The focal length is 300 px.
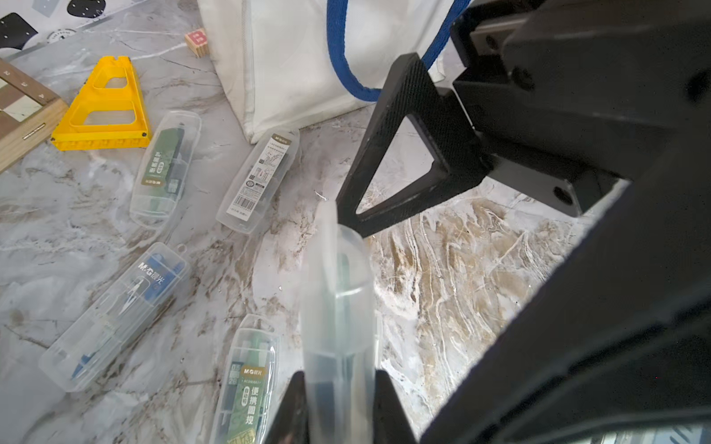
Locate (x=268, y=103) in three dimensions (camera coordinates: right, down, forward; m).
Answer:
(-0.101, -0.126, 0.338)

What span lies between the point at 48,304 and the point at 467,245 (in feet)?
1.38

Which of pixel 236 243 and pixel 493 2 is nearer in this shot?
pixel 493 2

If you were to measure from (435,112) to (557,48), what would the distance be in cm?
6.3

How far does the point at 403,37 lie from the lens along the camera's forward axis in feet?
1.02

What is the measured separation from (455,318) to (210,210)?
284 mm

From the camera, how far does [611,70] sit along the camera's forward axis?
63 mm

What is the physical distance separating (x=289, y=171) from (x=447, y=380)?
0.27 metres

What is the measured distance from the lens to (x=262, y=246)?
0.32 metres

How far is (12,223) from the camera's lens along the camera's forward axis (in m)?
0.28

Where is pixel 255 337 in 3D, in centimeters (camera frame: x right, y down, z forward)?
(-9.1, 9.8, 27.2)

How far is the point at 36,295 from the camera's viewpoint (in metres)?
0.26

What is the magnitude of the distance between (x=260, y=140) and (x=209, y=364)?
22.6 cm

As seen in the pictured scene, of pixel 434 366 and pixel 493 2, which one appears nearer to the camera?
pixel 493 2

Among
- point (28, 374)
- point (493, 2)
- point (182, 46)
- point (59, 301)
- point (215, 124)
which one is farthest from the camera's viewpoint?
point (182, 46)

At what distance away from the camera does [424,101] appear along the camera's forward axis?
0.418 ft

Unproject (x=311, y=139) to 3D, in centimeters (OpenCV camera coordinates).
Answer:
(-5.7, -9.9, 38.2)

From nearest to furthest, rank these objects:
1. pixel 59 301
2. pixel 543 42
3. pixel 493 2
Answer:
pixel 543 42
pixel 493 2
pixel 59 301

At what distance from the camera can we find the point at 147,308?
0.851 ft

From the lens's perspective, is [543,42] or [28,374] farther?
[28,374]

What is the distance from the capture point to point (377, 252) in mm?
335

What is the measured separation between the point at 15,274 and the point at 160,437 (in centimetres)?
19.7

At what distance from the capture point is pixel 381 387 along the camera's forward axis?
8.4cm
